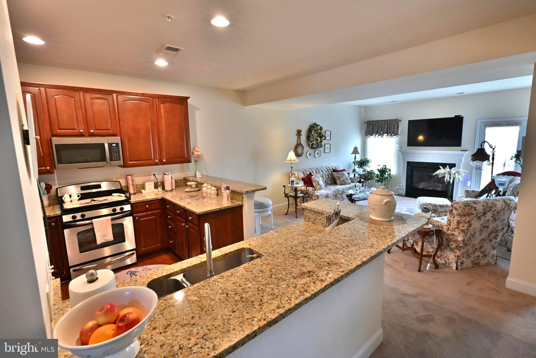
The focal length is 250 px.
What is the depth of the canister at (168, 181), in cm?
428.2
